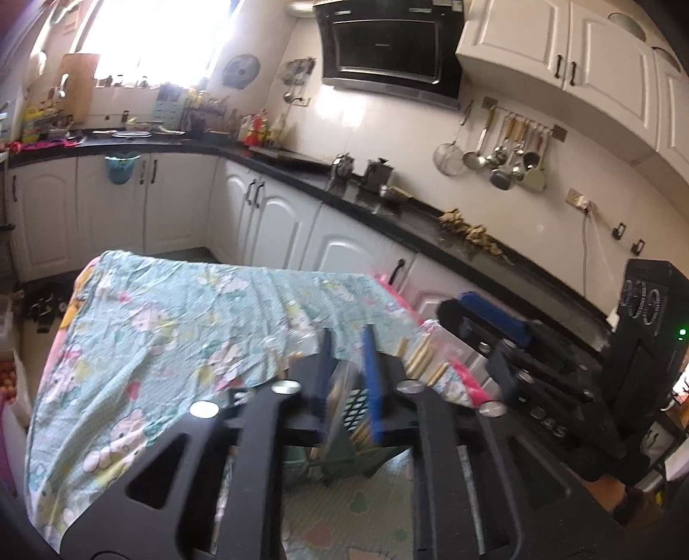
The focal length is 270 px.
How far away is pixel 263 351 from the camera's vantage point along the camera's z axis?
15.98 inches

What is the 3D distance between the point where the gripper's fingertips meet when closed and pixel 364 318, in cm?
46.4

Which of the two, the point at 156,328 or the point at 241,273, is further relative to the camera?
the point at 241,273

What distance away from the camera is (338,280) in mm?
702

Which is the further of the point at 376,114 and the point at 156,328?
the point at 376,114

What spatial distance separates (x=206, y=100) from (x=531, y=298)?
6.831 ft

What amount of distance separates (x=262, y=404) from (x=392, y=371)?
4.7 centimetres

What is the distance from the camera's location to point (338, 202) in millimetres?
859

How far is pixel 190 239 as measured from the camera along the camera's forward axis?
1.422m

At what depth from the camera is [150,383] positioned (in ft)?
0.876

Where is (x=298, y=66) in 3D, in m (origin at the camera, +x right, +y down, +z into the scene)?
(-0.344, -1.555, 1.519)

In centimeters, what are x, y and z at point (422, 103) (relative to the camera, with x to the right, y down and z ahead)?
(40.8, -89.2, 112.9)

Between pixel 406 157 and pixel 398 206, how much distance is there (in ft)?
1.240

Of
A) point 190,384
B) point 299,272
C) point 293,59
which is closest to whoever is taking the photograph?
point 190,384

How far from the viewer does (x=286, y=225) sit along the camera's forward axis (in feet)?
3.467

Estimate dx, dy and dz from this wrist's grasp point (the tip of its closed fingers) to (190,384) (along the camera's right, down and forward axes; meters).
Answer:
(-0.211, 0.117, 0.167)

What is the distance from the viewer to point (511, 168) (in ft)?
3.107

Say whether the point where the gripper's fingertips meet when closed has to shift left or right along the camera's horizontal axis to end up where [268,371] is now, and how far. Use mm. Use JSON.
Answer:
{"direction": "left", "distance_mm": 115}

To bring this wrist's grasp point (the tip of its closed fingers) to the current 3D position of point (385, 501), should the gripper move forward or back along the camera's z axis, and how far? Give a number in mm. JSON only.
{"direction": "forward", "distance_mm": 108}

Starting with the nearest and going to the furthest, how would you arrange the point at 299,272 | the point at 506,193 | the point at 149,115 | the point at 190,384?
the point at 190,384, the point at 299,272, the point at 506,193, the point at 149,115

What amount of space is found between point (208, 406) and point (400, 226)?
735mm

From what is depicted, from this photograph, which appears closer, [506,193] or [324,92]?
[506,193]

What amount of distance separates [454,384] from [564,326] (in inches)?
14.48

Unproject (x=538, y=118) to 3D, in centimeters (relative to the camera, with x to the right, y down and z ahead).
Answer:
(89.8, -72.3, 81.6)

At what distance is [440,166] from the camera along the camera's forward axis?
114.6 centimetres

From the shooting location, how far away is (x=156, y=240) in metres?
1.218

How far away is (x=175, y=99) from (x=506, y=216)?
6.857ft
